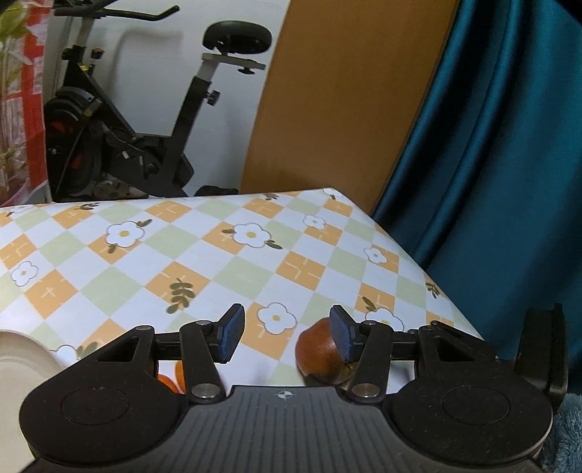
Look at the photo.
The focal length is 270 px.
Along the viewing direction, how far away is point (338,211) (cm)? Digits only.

51.9

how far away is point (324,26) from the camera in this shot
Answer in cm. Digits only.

38.1

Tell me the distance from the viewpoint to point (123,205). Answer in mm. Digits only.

365

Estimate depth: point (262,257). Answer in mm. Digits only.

359

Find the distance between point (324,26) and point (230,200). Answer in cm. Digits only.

37.6

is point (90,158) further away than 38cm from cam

Yes

